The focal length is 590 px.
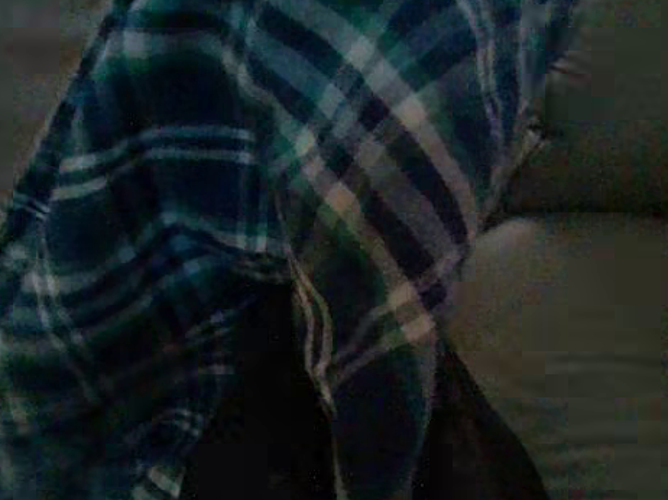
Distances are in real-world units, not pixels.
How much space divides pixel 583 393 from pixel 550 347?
0.042 metres

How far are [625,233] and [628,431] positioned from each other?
0.168 meters

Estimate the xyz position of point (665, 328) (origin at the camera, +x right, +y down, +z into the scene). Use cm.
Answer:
(24.4, 5.9, 44.1)

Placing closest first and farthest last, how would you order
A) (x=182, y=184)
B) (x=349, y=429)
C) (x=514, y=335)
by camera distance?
(x=349, y=429) → (x=182, y=184) → (x=514, y=335)

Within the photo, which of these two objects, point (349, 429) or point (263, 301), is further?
point (263, 301)

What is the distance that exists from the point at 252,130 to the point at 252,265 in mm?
20

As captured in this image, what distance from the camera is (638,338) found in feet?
1.428

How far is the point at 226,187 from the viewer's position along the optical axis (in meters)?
0.080

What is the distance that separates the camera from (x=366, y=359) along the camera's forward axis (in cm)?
6.0

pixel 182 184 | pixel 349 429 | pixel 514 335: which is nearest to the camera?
pixel 349 429

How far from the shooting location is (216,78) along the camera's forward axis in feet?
0.246

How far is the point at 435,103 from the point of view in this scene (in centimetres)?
6.5

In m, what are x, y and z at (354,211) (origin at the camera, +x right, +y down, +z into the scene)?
(0.002, -0.004, 0.062)

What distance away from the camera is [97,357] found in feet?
0.283

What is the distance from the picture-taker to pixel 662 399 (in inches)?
16.02

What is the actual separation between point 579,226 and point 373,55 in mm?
474

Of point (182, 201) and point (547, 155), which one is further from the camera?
point (547, 155)

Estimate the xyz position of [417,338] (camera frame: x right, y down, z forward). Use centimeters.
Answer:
(0.9, 0.9, 6.1)

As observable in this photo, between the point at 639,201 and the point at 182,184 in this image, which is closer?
the point at 182,184

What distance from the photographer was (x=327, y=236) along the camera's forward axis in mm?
62

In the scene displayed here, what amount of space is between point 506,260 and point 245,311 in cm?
44.9

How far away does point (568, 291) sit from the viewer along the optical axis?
1.525 ft
